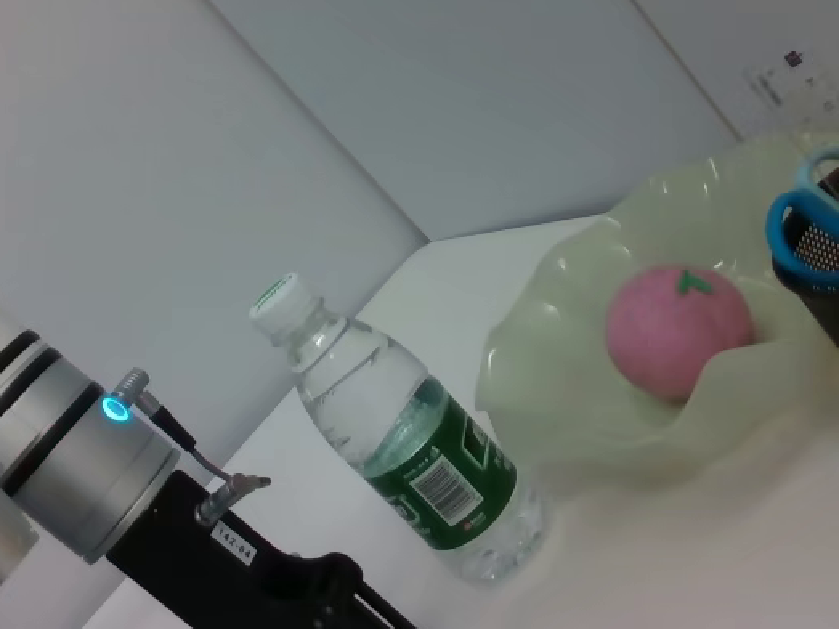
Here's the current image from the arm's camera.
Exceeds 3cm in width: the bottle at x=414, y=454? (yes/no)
yes
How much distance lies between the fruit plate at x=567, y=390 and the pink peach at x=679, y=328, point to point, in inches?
around 3.6in
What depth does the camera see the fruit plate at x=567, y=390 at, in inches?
around 20.7in
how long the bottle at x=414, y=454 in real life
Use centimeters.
around 18.0cm
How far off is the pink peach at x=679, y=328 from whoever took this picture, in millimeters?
around 448mm
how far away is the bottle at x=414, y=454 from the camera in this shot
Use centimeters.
around 45.2cm
